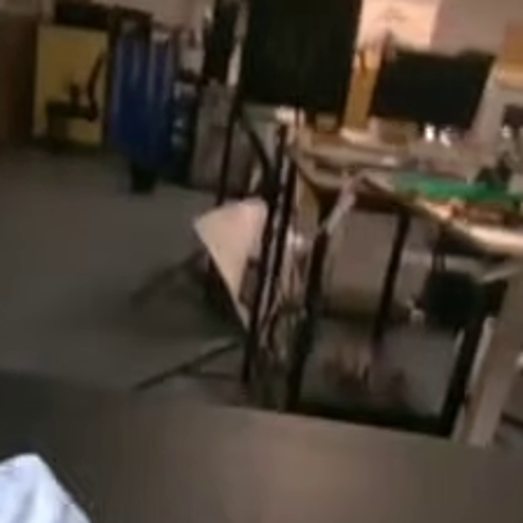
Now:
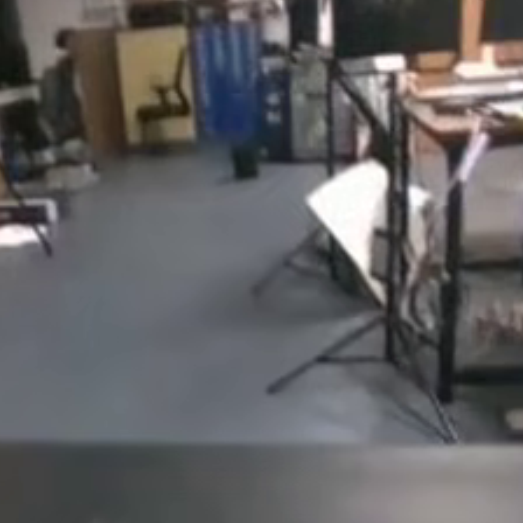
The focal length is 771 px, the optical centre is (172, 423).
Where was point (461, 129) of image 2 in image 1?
[334, 186]
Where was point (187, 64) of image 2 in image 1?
[104, 71]
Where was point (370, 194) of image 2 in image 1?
[249, 228]
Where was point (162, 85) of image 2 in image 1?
[75, 85]
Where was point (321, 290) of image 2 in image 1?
[194, 310]
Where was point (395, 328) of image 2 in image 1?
[253, 353]
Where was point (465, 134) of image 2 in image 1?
[337, 191]
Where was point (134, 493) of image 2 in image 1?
[5, 404]
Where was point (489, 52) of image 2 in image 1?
[375, 126]
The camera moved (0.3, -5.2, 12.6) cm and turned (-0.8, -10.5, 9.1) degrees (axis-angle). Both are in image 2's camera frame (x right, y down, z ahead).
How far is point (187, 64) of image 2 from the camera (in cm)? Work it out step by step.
Same point in image 1: (104, 71)
Lens distortion: small
Without the rotation = (104, 71) rotated by (0.8, 10.5, -9.1) degrees = (189, 64)
Disparity in x = 189 - 187 = 2 px, too small to triangulate
Depth: about 685.9 cm
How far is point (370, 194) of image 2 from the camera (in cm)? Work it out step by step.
Same point in image 1: (249, 228)
Lens distortion: small
Without the rotation = (249, 228) rotated by (0.8, 10.5, -9.1) degrees = (361, 188)
Disparity in x = 361 - 370 = -9 px, too small to triangulate
Depth: about 316.0 cm
